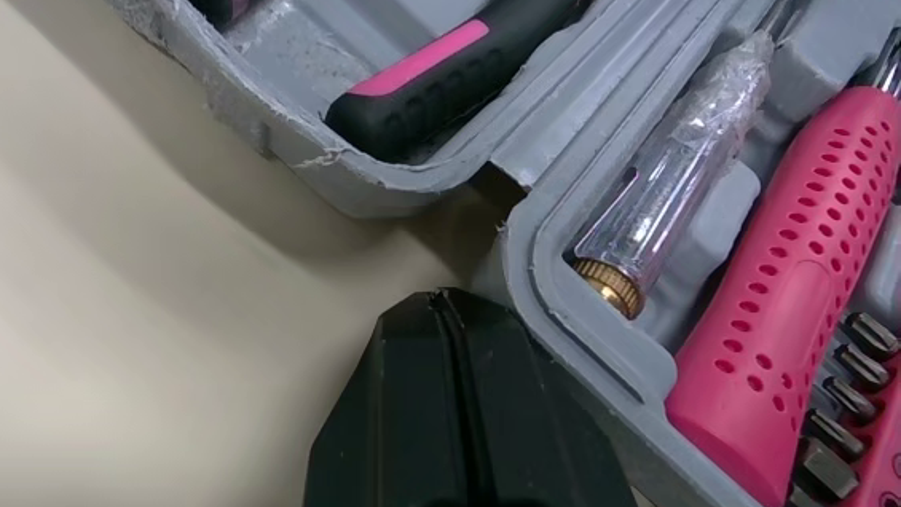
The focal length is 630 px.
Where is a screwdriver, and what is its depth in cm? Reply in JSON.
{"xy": [750, 356], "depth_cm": 9.1}
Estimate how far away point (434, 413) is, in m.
0.063
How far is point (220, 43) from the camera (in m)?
0.085
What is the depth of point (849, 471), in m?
0.093
